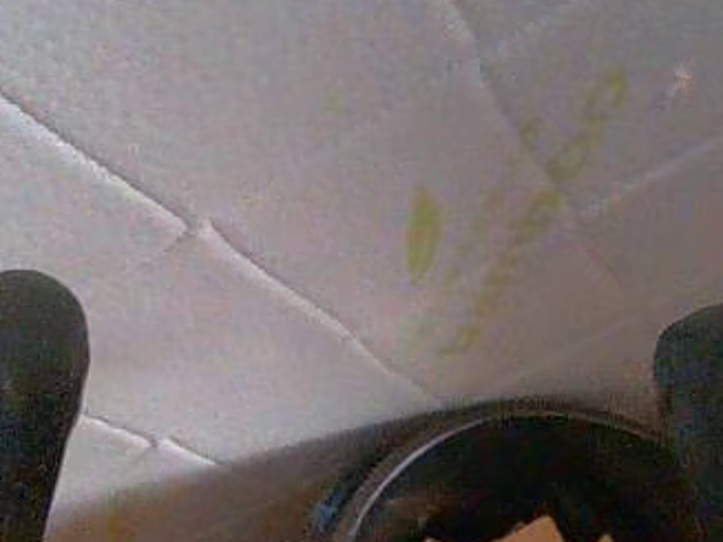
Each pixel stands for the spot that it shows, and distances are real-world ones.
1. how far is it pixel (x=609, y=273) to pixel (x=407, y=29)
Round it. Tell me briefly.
Around 8 inches, point to point.
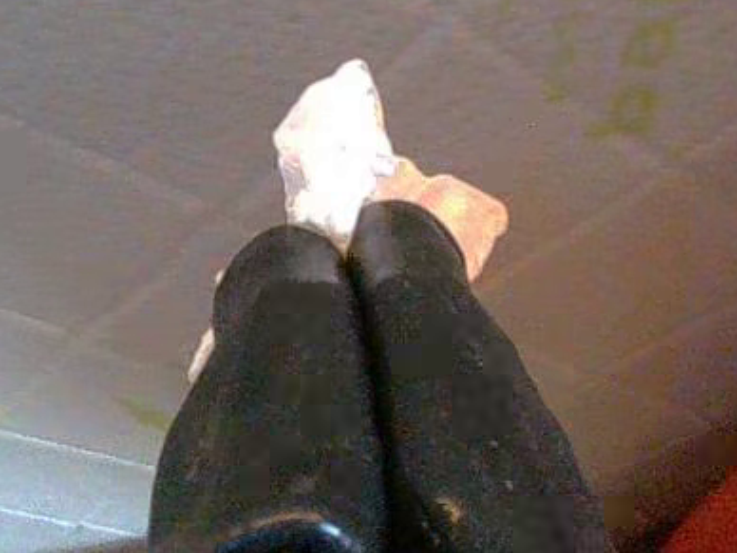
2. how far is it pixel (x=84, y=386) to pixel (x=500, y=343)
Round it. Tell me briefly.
Around 13 inches, point to point.
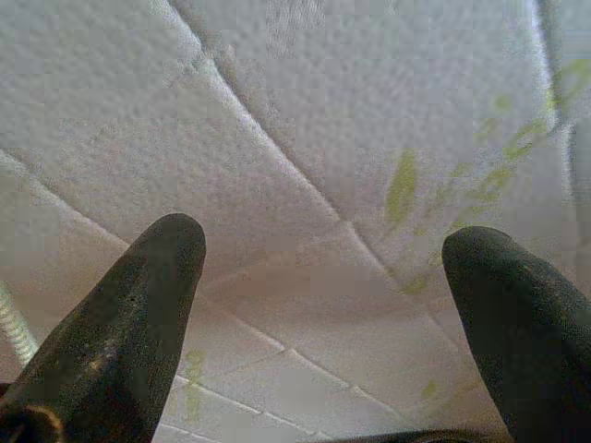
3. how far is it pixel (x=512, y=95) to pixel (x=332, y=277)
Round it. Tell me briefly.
Around 5 inches, point to point.
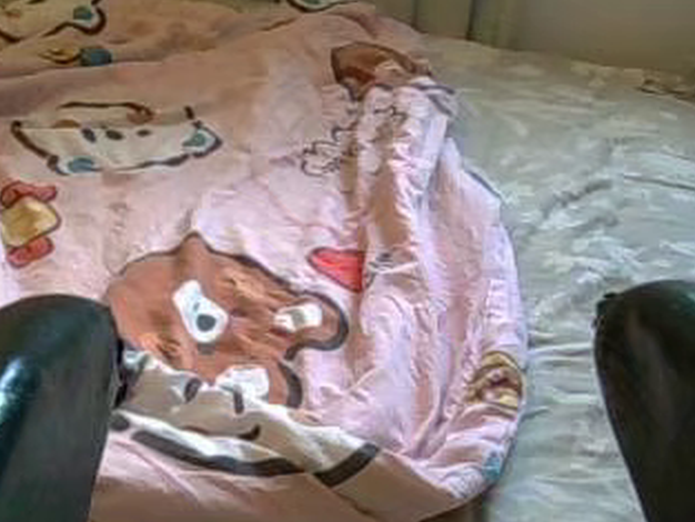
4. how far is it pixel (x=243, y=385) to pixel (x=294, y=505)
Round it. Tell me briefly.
Around 6 inches, point to point.
